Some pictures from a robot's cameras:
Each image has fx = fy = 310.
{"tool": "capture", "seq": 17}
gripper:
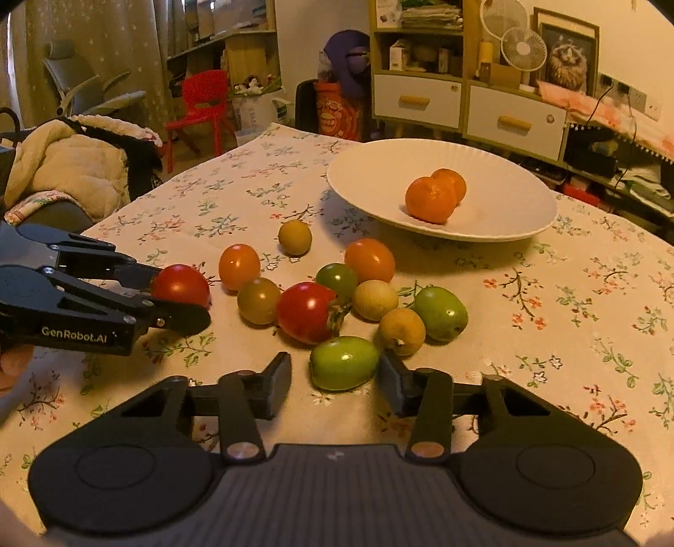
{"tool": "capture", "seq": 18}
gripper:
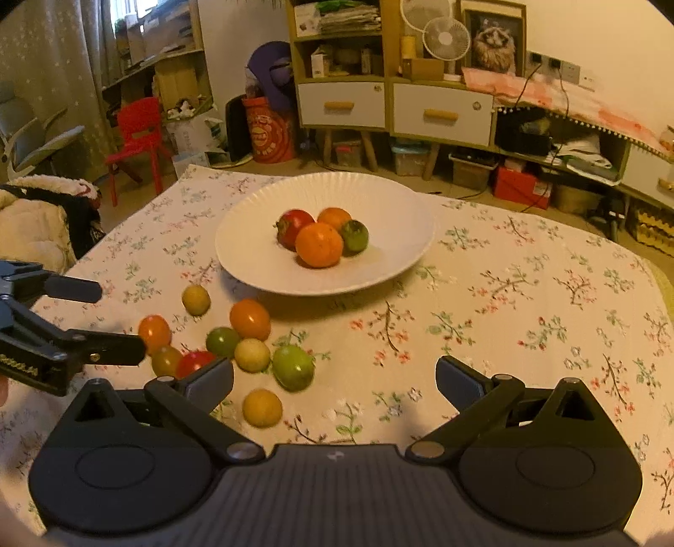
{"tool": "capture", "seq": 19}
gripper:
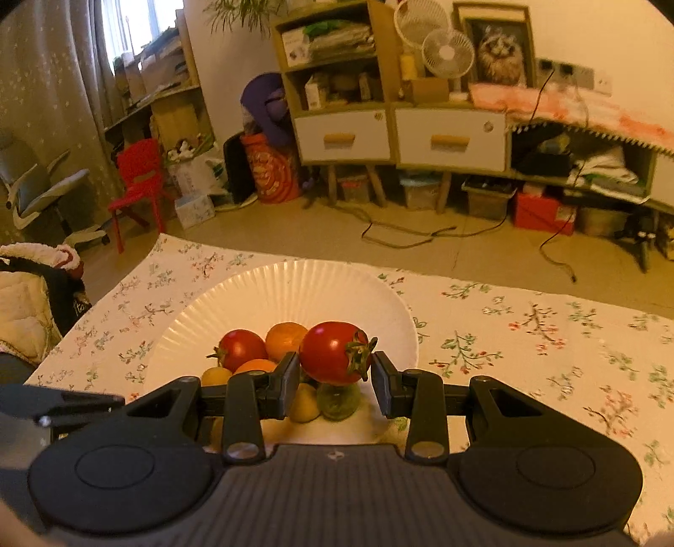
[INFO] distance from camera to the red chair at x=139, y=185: 1374 millimetres
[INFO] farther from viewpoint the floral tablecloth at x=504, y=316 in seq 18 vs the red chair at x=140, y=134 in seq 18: The red chair
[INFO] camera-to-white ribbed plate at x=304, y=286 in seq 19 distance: 285 millimetres
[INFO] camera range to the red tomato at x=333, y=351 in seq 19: 136 millimetres
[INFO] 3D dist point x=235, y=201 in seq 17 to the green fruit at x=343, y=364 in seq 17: 248 millimetres
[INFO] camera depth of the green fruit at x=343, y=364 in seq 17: 145 millimetres
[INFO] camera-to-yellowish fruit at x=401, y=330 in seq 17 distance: 154 millimetres
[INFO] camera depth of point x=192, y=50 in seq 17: 1466 millimetres
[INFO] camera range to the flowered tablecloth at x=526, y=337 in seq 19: 224 millimetres
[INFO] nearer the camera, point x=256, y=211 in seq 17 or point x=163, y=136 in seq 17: Point x=256, y=211 in seq 17
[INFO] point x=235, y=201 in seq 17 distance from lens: 324 millimetres
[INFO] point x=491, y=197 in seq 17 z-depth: 276 millimetres
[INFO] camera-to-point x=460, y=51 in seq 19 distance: 758 millimetres
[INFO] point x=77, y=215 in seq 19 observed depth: 1631 millimetres
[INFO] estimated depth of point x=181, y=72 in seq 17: 1721 millimetres
